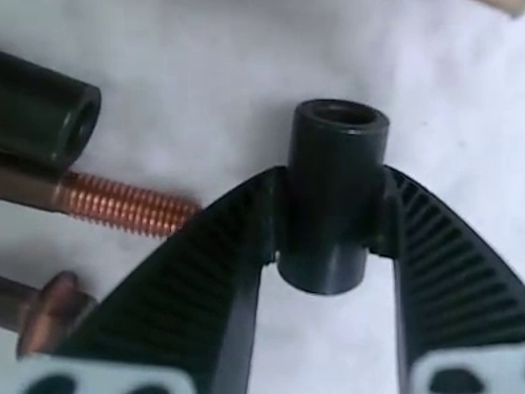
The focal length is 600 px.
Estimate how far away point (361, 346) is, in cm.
13.9
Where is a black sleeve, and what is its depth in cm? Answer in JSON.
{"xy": [337, 155], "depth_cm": 11.1}
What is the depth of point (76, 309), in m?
0.125
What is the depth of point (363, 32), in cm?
11.9
